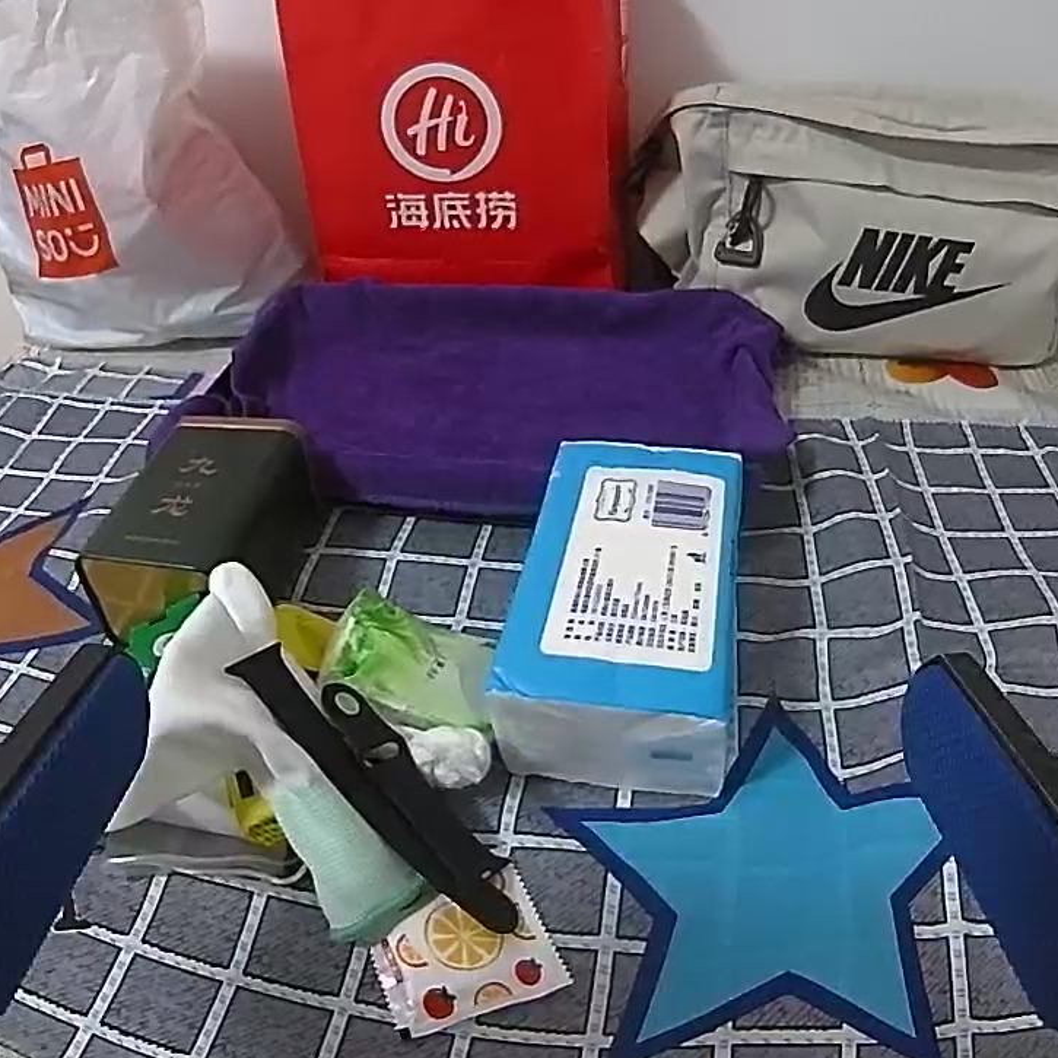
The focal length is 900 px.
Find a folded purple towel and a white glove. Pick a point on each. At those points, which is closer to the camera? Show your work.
Folded purple towel: at (508, 396), depth ~ 57.7 cm
White glove: at (200, 690), depth ~ 27.8 cm
Depths: 27.8 < 57.7
Answer: white glove
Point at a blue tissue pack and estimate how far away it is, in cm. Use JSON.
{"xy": [631, 585], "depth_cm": 35.1}
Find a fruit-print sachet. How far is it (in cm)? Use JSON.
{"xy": [466, 968], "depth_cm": 26.5}
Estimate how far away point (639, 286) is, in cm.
67.6
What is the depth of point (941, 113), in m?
0.57
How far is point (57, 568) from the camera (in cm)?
44.4
